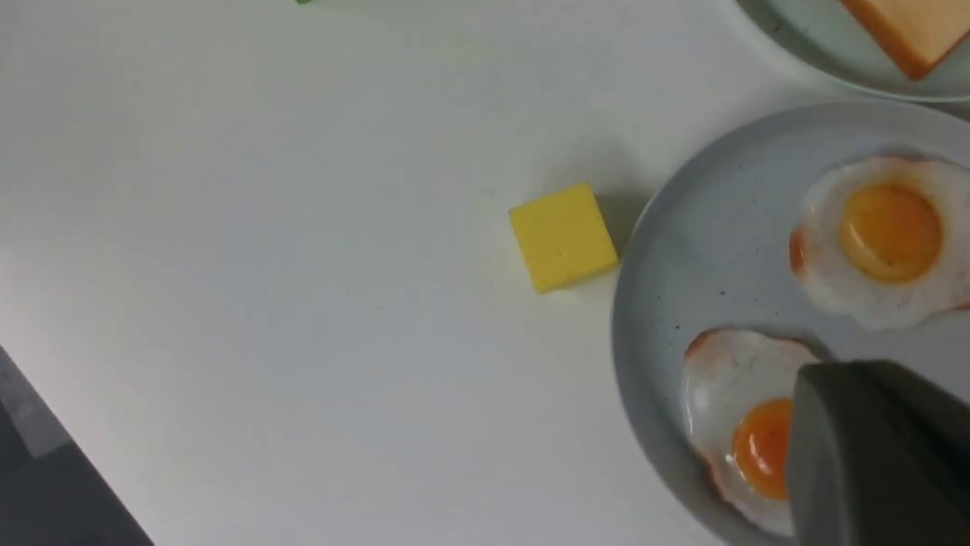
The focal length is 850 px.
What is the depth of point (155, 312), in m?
0.399
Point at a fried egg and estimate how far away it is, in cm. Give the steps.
Position in the image: (911, 238)
Edges: (881, 156), (933, 314)
Size in pixels = sqrt((933 - 881)^2 + (314 - 156)^2) = 166 px
True size ≈ 6.7 cm
Distance from the camera = focal length * true size / size in pixels = 850 * 6.7 / 166 = 34.3 cm
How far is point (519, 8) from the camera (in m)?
0.398
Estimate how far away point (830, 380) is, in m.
0.102
